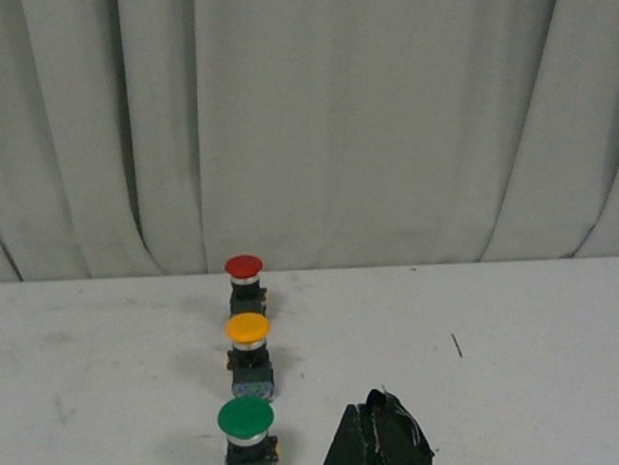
the surface at (561,345) camera depth ... 58.3 centimetres.
depth to the green-capped button near (247,449) ... 39.5 centimetres.
Euclidean distance the green-capped button near (247,449) to the surface at (484,48) ... 43.5 centimetres.
more distant of the surface at (45,83) / the surface at (97,232) ... The surface at (97,232).
lens-to-surface at (484,48) distance ... 59.1 centimetres.
more distant: the surface at (555,20) or the surface at (404,204) ... The surface at (404,204).
